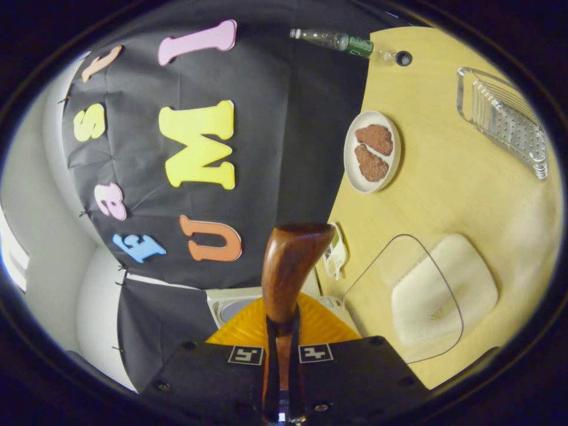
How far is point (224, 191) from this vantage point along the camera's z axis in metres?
0.71

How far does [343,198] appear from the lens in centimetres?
59.3

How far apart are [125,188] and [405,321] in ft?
3.75

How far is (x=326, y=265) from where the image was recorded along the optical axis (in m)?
0.69

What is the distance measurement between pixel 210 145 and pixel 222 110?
0.488 ft

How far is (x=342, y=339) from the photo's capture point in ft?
0.24

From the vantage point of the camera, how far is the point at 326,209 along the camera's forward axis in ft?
2.45

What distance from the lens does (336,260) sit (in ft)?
1.98

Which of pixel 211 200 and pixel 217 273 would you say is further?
pixel 217 273

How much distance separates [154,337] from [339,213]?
58.95 inches

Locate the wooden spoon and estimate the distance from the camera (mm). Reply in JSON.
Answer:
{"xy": [287, 272], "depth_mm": 87}

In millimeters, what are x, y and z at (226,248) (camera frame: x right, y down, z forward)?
(-268, 185, 838)

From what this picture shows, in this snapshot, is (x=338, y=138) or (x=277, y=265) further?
(x=338, y=138)

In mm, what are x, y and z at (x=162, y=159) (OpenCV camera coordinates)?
(-485, -248, 617)

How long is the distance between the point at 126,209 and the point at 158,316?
96.6 centimetres

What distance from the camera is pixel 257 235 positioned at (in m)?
0.81

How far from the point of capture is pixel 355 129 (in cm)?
43.2

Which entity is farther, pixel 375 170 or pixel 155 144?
pixel 155 144
